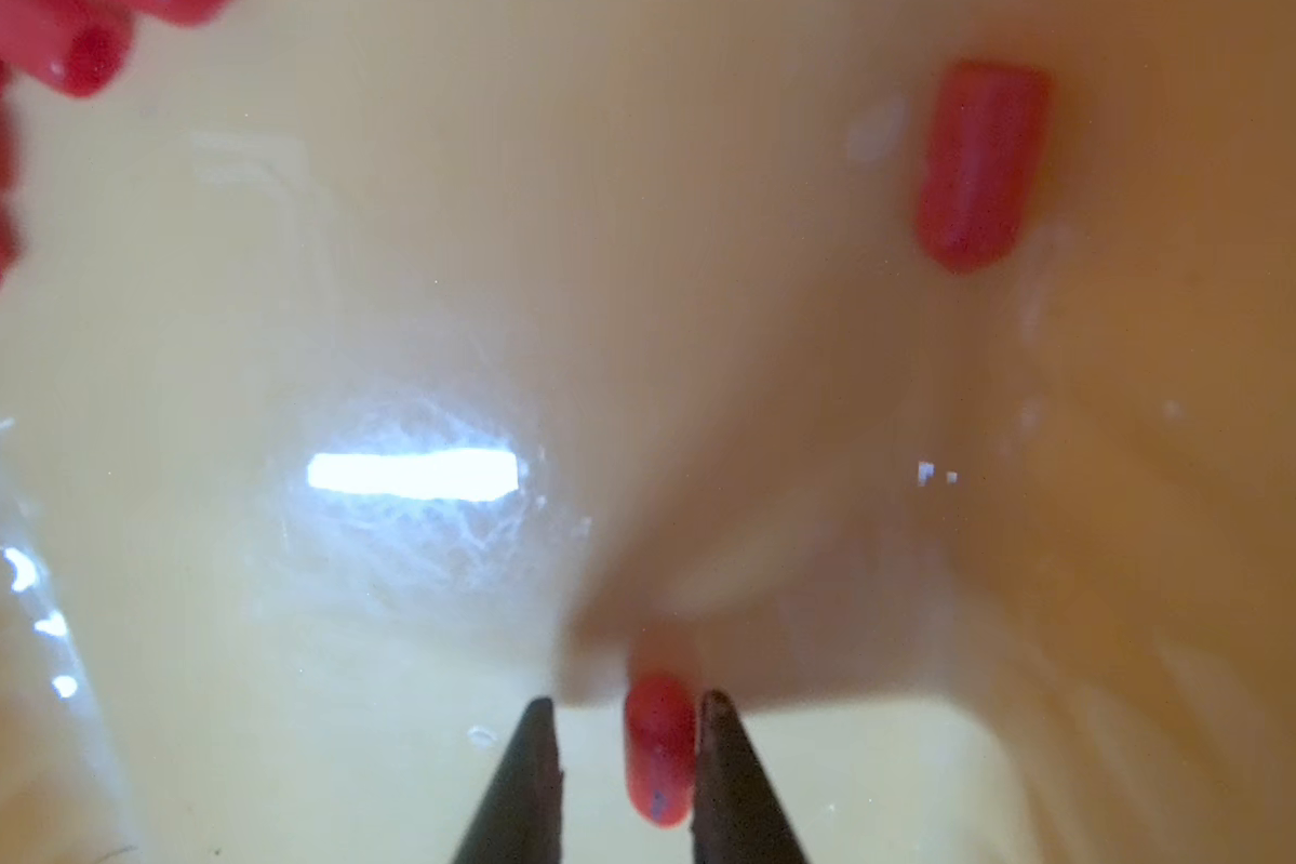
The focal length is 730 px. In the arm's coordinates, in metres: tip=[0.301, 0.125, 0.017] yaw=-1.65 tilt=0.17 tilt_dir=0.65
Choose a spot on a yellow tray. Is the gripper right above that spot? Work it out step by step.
Yellow tray: pixel (504, 142)
Going straight down, the gripper lands at: (631, 708)
Error right in the image ~ -0.014 m
Error up in the image ~ 0.070 m
Image right, in the arm's axes = (cos(yaw), sin(yaw)) = (cos(-1.65), sin(-1.65)) = (-0.079, -0.997)
Image up, in the arm's axes = (-sin(yaw), cos(yaw)) = (0.997, -0.079)
Move = error right * image right + error up * image up = -0.014 * (-0.079, -0.997) + 0.070 * (0.997, -0.079) = (0.071, 0.008) m
Goal = tip + move = (0.301, 0.125) + (0.071, 0.008) = (0.372, 0.133) m
Distance to move = sqrt(0.071**2 + 0.008**2) = 0.071 m
Lined up (within 0.02 m)? 0.071 >= 0.02, so no
